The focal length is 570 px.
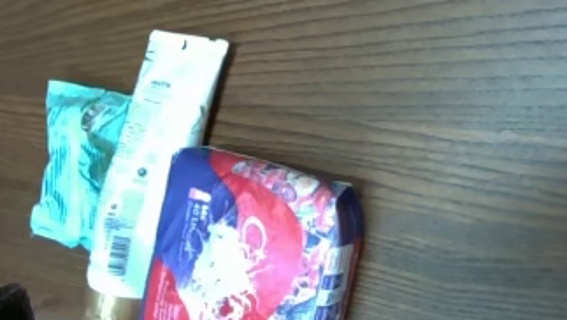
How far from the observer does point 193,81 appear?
1.294ft

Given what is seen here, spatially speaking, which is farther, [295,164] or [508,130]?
[295,164]

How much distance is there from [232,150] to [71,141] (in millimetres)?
126

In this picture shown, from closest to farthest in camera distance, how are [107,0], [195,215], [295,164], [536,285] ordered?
[536,285], [195,215], [295,164], [107,0]

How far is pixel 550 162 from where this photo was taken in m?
0.315

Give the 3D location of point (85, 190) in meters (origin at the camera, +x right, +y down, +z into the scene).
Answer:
(-0.146, 0.022, 0.430)

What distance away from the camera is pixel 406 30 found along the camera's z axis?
34.9cm

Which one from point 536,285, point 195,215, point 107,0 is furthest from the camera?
point 107,0

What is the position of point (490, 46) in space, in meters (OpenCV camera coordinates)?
(0.122, -0.067, 0.326)

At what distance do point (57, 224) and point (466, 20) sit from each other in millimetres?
332

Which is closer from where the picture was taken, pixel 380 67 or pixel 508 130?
pixel 508 130

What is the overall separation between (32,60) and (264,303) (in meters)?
0.312

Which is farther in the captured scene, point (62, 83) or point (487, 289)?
point (62, 83)

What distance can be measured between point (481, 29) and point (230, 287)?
0.697 feet

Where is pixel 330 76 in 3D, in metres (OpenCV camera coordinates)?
(0.032, -0.055, 0.373)

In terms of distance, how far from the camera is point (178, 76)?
40.0 cm

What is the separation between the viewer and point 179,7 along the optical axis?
42.6cm

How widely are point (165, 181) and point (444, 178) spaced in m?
0.185

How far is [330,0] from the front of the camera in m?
0.370

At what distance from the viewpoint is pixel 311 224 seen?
325 millimetres

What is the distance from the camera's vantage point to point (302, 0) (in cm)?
38.0

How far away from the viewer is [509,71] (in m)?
0.322

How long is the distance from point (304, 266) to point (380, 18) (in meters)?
0.160
